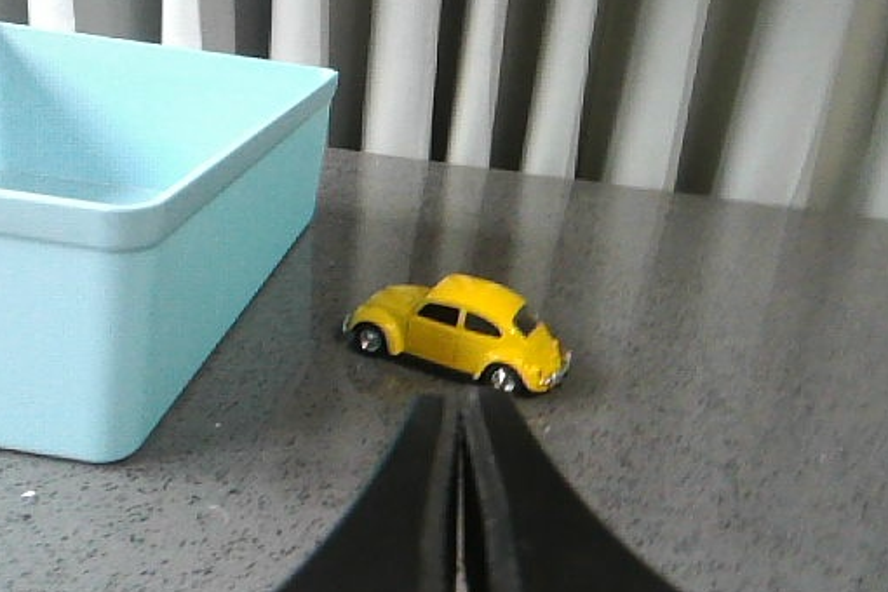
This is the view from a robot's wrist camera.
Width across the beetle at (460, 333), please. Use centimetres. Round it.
5 cm
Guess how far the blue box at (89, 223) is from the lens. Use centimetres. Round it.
27 cm
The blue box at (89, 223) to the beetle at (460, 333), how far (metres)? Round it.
0.18 m
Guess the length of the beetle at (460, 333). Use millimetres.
107 mm
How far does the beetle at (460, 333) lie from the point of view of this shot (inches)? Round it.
16 in
